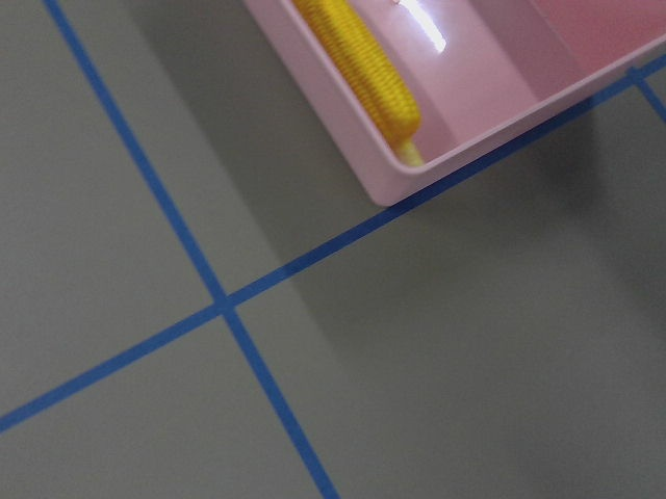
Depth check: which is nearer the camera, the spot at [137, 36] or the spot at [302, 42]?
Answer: the spot at [302, 42]
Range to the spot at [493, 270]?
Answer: 371 millimetres
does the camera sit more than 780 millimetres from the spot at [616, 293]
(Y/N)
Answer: N
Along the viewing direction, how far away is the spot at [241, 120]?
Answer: 379 millimetres
